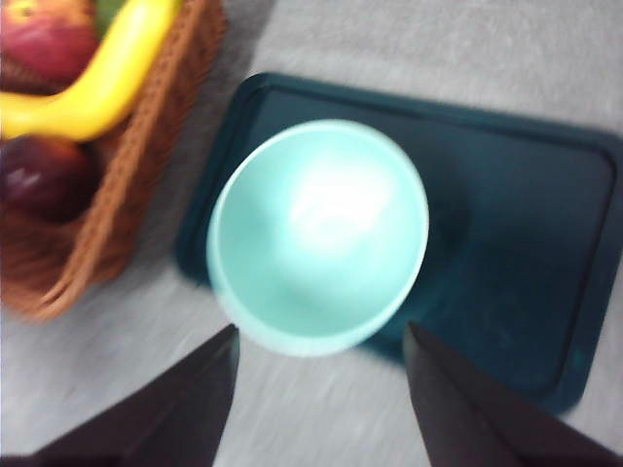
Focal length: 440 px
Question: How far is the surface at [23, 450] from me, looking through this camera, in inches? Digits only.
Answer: 12.8

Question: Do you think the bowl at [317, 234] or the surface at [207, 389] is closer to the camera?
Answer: surface at [207, 389]

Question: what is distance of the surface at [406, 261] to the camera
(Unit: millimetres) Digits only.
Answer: 228

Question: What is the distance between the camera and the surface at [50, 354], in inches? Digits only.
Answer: 13.3

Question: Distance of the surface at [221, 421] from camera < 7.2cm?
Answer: no

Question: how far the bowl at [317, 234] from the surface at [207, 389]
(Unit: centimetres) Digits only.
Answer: 19.3

